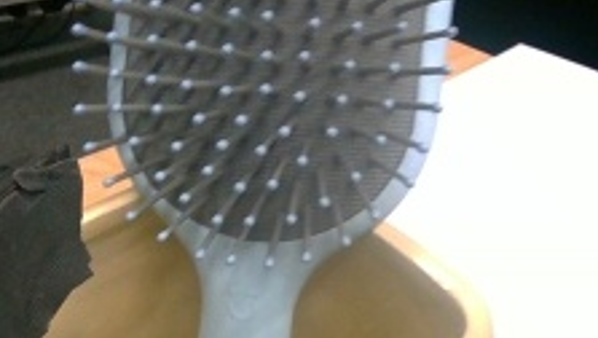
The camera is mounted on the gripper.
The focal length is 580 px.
Measured in 3D, the distance from the hairbrush @ x=280, y=68 to point x=360, y=9 is 0.023 m.
The camera sees point x=537, y=148 at a depth of 0.364 m.
The hairbrush @ x=280, y=68 appears at a camera distance of 0.097 m.
The picture puts point x=328, y=250 at a depth of 0.112 m.
Checking point x=564, y=183 against point x=360, y=9, the farther from the camera turns out to be point x=564, y=183.
